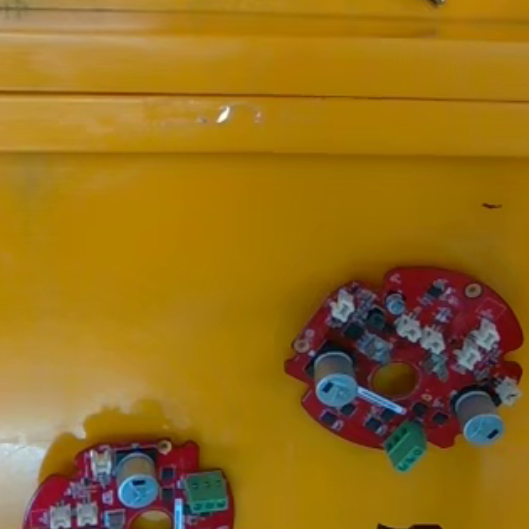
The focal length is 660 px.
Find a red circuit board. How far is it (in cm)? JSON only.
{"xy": [455, 308], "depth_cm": 25.3}
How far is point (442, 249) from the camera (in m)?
0.261
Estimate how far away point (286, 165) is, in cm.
24.5
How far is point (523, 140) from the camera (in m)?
0.181
